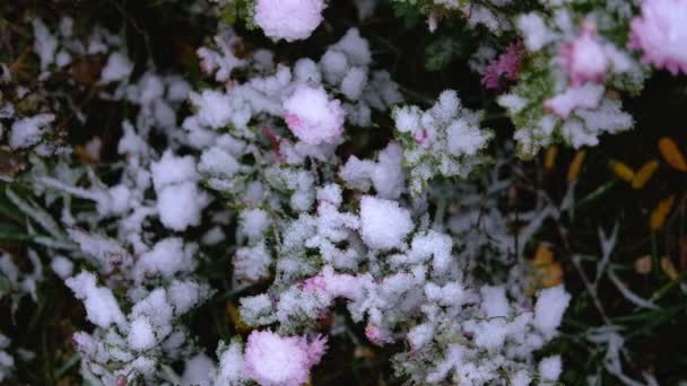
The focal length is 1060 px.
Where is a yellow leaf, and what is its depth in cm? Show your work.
Pixel: (544, 270)
Edges: (540, 288), (547, 245)
Span in the image = sqrt((547 - 540)**2 + (288 - 245)**2) = 44 px
Actual span ~ 2.7 cm
Distance = focal length * actual span / span in the image = 1060 * 2.7 / 44 = 65.0 cm
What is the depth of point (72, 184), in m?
0.646
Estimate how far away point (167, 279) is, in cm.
61.4
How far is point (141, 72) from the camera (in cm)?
67.5
